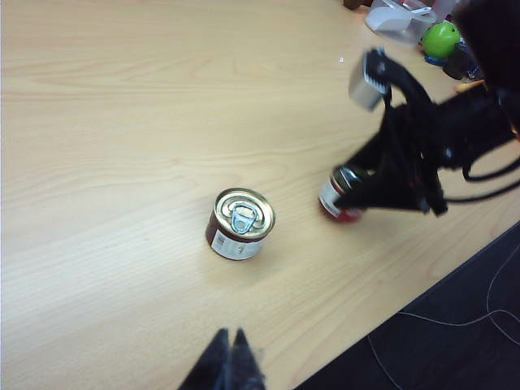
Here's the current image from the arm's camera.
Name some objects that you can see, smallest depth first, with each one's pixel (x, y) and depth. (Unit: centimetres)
1. small tin can: [240, 220], 30.6 cm
2. green ball: [439, 41], 89.0 cm
3. clear plastic container: [405, 22], 90.8 cm

